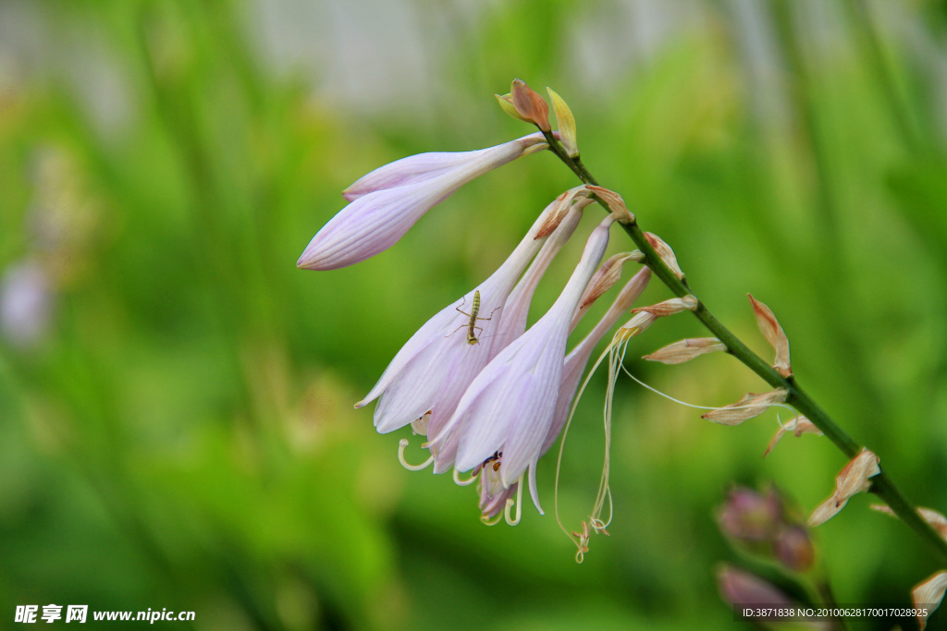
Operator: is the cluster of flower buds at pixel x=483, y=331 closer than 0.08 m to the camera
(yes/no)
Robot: no
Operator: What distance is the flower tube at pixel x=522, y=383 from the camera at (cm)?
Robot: ~14 cm
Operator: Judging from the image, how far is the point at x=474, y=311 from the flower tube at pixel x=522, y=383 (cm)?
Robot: ~2 cm
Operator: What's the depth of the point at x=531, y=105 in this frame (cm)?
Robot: ~15 cm
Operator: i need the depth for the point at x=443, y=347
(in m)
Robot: ~0.15 m
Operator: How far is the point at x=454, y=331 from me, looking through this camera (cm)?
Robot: ~15 cm
